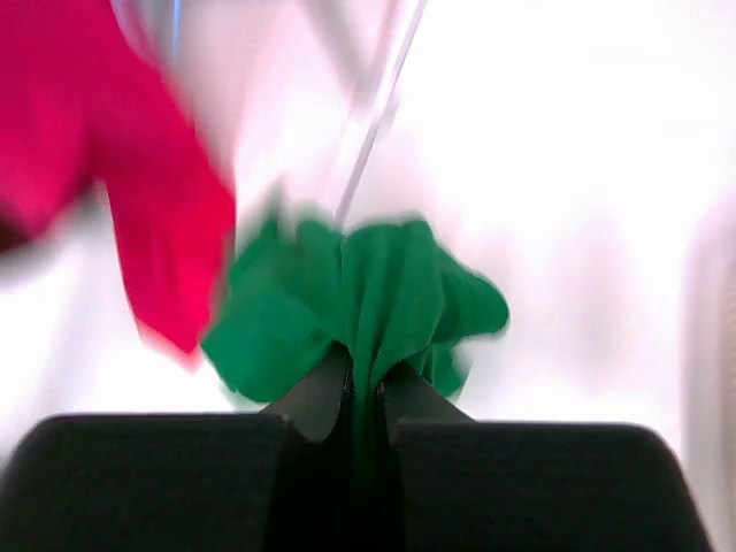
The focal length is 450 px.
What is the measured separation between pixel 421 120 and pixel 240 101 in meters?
0.27

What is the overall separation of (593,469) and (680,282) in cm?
50.2

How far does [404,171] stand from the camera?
0.55m

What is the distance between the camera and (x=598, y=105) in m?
0.51

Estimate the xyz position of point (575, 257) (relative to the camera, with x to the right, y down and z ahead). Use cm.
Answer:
(21.4, -2.3, 47.4)

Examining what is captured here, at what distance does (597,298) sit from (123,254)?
0.59 metres

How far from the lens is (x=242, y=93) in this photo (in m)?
0.66

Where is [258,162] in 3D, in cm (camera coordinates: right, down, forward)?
(-15.7, -15.9, 61.3)

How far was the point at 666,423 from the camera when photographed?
1.356 feet

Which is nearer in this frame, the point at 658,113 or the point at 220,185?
the point at 658,113

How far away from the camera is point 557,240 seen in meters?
0.48

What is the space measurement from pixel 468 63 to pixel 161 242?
463 mm

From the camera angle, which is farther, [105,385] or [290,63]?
[290,63]

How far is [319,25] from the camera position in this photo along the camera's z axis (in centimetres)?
65.5

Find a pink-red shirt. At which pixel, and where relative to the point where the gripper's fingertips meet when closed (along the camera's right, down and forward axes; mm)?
(127, 184), offset (-337, -147, 464)

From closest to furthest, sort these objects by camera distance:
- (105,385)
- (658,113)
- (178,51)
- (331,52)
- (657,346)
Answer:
(657,346), (658,113), (105,385), (331,52), (178,51)

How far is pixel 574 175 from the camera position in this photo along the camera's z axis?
0.50m

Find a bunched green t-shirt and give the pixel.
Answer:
(368, 294)

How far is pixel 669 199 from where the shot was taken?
1.529 ft
